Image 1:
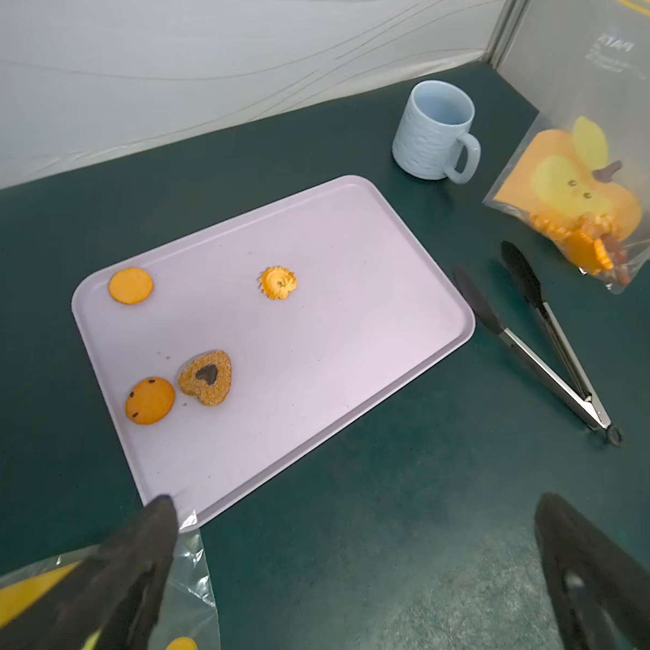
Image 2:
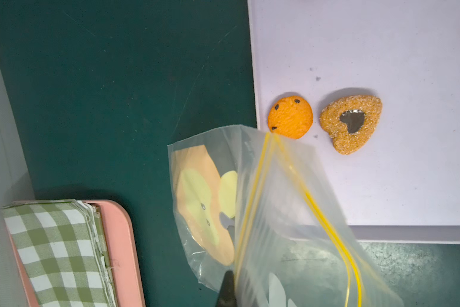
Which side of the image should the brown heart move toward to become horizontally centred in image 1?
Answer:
right
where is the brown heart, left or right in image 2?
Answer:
right
